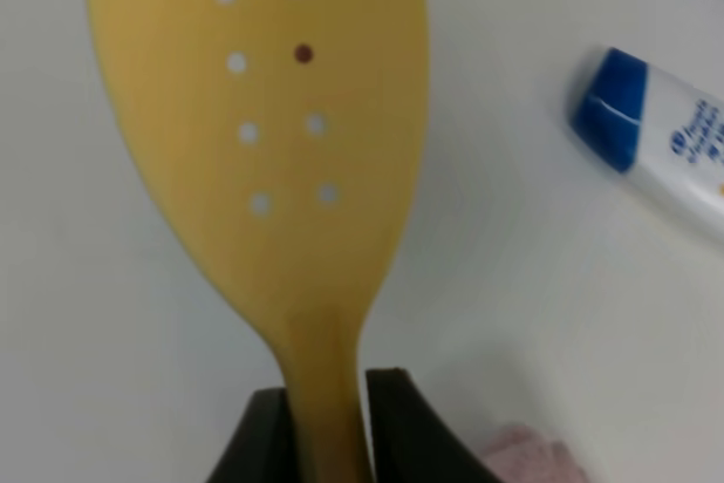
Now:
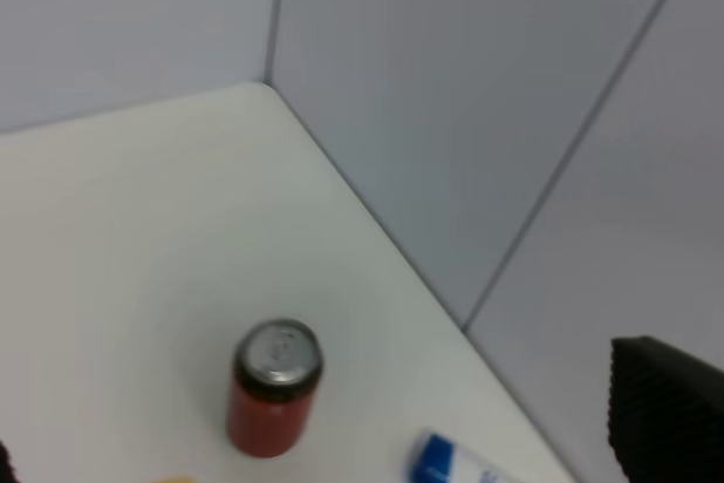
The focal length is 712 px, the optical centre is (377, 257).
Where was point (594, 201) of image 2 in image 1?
out of view
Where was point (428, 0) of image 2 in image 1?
out of view
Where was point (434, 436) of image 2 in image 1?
[615, 58]
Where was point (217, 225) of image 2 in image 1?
out of view
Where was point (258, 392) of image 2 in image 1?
out of view
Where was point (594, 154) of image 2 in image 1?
out of view
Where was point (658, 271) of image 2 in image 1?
out of view
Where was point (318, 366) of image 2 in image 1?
out of view
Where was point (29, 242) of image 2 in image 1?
out of view
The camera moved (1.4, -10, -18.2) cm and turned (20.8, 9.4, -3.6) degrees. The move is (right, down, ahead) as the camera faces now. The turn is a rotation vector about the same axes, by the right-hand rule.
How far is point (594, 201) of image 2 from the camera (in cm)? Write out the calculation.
In image 1: out of view, so can't triangulate
Depth: about 50.3 cm
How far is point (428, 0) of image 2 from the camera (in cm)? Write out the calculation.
In image 1: out of view, so can't triangulate
Depth: about 58.7 cm
